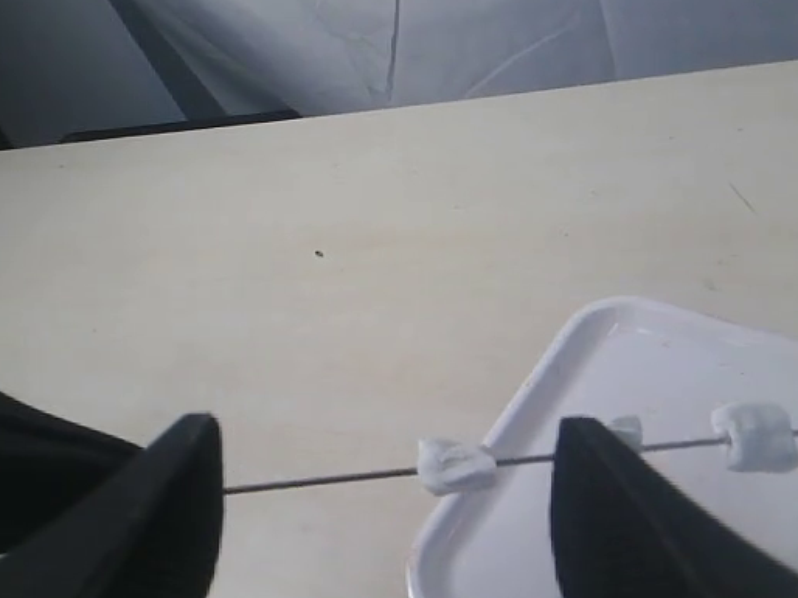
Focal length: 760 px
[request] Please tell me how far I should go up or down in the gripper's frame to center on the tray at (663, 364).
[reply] Down 11 cm
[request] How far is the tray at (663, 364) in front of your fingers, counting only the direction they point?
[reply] About 24 cm
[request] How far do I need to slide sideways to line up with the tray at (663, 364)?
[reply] Right 14 cm
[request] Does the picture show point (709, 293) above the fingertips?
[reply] Yes
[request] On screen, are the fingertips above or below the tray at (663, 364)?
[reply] Below
